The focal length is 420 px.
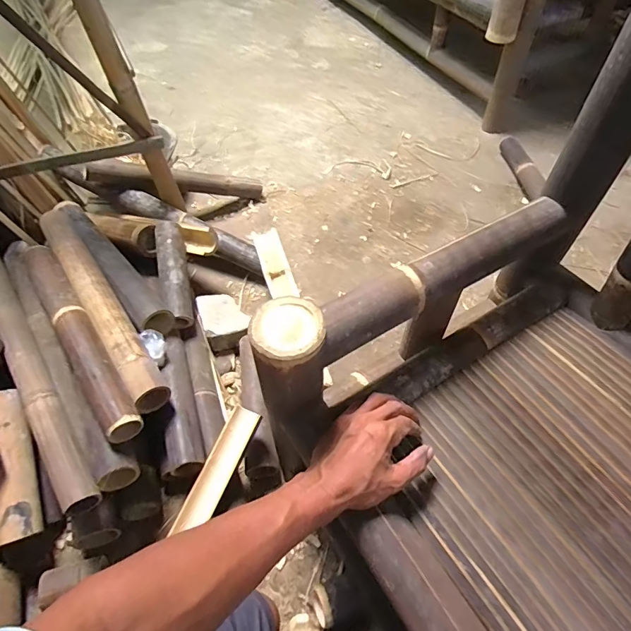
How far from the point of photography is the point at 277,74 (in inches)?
74.70

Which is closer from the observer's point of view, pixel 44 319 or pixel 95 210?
pixel 44 319

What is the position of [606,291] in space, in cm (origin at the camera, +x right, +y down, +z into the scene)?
(41.4, -3.4, 60.2)

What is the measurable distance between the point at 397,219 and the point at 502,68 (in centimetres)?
65.6

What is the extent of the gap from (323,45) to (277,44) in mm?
235

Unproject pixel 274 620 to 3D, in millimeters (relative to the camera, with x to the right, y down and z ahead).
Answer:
(-55, 408, 567)

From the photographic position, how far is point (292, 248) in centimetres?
120.5

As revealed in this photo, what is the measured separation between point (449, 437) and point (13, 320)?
780 mm

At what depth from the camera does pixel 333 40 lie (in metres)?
2.107

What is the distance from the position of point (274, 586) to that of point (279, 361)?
1.669 feet

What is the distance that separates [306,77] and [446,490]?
1.885 metres

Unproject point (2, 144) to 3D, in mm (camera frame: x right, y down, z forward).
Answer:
(-708, -387, 958)

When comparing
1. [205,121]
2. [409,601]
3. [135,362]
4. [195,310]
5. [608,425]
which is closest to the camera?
[409,601]

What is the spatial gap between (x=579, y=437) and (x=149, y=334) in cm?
71.7

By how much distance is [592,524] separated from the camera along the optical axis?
18.46 inches

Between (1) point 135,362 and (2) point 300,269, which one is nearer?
(1) point 135,362

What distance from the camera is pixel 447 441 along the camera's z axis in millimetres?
525

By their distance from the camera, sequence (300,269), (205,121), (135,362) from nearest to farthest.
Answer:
(135,362) < (300,269) < (205,121)

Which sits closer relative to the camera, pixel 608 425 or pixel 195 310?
pixel 608 425

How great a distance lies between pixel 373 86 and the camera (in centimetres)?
184.5

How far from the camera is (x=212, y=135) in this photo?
5.037 ft

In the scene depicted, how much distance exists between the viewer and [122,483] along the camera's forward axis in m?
0.652

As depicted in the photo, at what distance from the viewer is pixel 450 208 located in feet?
4.374
